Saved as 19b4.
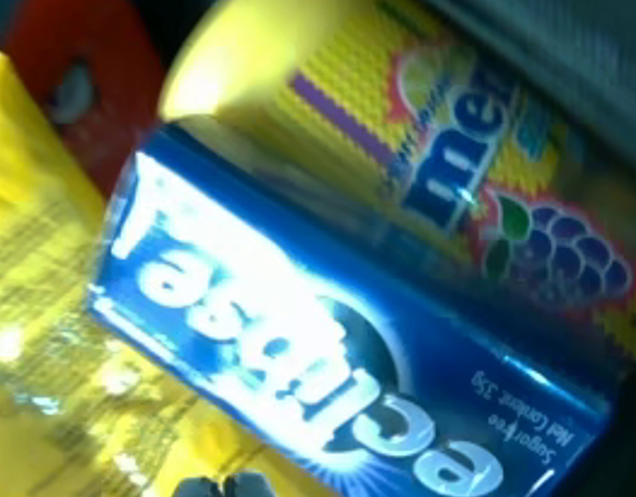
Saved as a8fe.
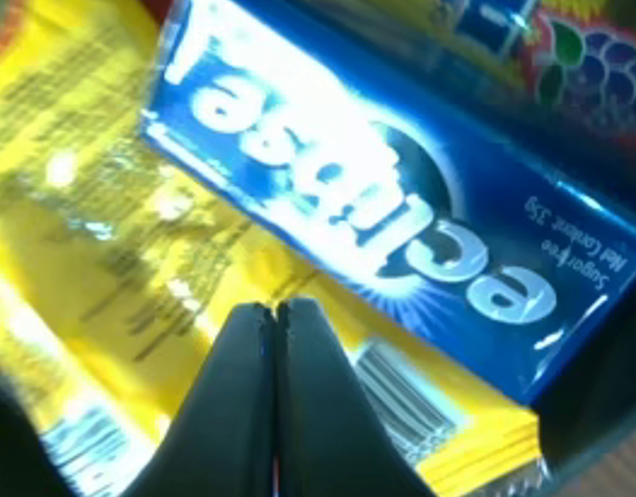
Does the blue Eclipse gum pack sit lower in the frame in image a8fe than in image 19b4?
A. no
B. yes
A
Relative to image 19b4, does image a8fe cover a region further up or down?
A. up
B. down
B
